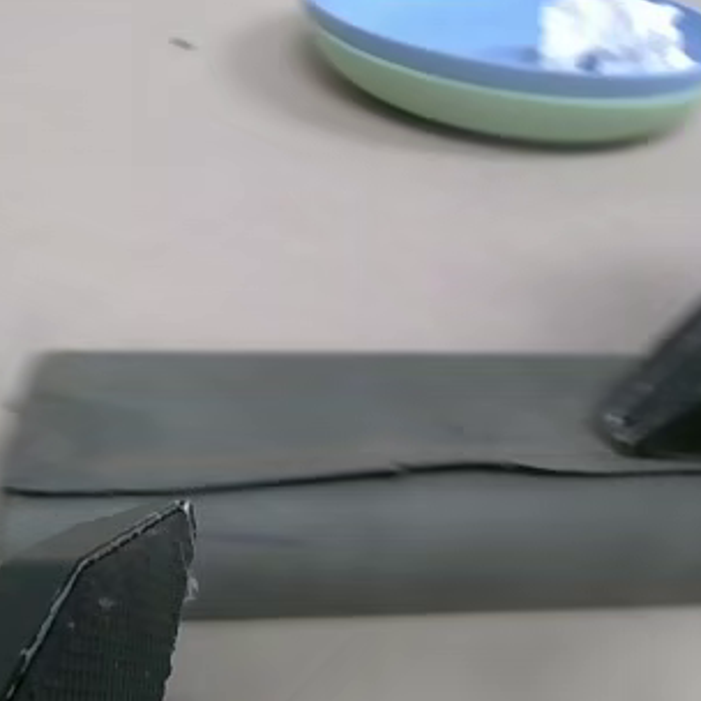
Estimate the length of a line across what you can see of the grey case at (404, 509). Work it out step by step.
Real size ≈ 5.3 cm
Opposite edges: (404, 353), (404, 612)
Apparent size = 612 - 353 = 259 px
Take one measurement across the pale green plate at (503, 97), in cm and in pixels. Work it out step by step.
Real size ≈ 13.9 cm
Opposite edges: (340, 72), (678, 124)
Apparent size = sqrt((678 - 340)^2 + (124 - 72)^2) = 342 px
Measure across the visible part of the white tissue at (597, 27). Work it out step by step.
Real size ≈ 6.3 cm
Opposite edges: (539, 24), (682, 33)
Apparent size = sqrt((682 - 539)^2 + (33 - 24)^2) = 143 px
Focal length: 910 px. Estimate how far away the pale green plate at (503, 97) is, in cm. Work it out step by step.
Distance = focal length * real size / apparent size = 910 * 13.9 / 342 = 37.0 cm
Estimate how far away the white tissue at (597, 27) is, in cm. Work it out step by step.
Distance = focal length * real size / apparent size = 910 * 6.3 / 143 = 40.1 cm
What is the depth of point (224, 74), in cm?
37.8
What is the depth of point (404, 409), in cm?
17.2
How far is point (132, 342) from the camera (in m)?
0.23
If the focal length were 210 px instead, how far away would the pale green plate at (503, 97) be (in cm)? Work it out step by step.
Distance = focal length * real size / apparent size = 210 * 13.9 / 342 = 8.5 cm
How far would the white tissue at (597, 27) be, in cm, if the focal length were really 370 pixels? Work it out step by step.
Distance = focal length * real size / apparent size = 370 * 6.3 / 143 = 16.3 cm
